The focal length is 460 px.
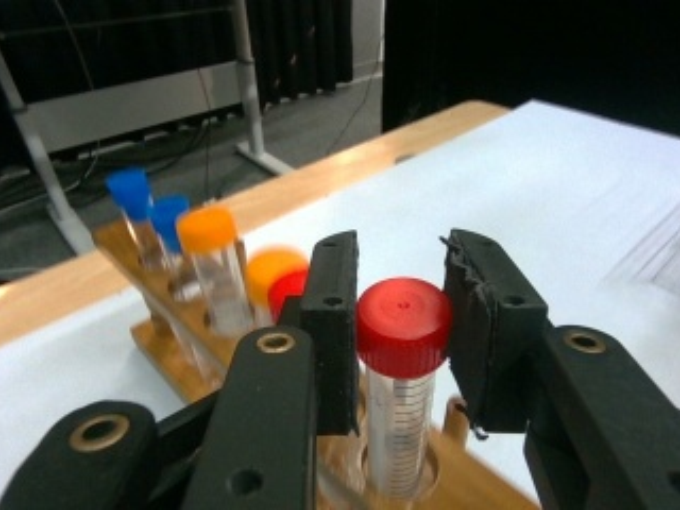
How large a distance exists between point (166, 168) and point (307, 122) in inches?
28.93

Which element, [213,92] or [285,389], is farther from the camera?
[213,92]

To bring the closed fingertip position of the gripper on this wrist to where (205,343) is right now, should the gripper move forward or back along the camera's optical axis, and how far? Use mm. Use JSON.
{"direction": "forward", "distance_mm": 67}

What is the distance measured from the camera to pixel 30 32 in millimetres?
1485

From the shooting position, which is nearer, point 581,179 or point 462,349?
point 462,349

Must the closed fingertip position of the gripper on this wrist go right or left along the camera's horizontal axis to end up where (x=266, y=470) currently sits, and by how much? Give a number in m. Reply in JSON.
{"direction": "left", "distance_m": 0.022}

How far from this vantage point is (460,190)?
1.476 feet

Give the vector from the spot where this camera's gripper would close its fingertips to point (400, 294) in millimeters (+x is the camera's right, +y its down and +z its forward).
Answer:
(-1, 1, -14)

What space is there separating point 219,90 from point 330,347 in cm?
183.8

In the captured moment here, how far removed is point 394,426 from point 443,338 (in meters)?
0.024

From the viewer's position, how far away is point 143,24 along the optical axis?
5.830 feet

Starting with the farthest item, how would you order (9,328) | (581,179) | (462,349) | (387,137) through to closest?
(387,137) → (581,179) → (9,328) → (462,349)

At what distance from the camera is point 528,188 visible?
450mm

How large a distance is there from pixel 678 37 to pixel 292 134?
1.574m

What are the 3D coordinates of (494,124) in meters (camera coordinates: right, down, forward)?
(0.199, -0.169, 0.587)

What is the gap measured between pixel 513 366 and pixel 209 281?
0.130 meters

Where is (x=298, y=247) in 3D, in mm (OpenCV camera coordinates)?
(-33, -6, 378)

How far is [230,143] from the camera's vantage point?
2088 millimetres

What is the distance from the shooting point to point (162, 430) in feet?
0.217

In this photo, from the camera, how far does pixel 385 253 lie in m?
0.369

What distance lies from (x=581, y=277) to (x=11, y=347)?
1.287 feet

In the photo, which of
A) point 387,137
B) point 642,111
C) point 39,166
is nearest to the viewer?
point 387,137

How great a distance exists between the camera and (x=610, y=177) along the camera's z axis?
0.465m

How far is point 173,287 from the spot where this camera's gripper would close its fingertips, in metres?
0.128

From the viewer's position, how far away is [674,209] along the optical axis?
0.414 metres

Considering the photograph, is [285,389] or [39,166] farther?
[39,166]

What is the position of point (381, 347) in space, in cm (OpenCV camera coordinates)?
(0.8, 1.8, 9.0)
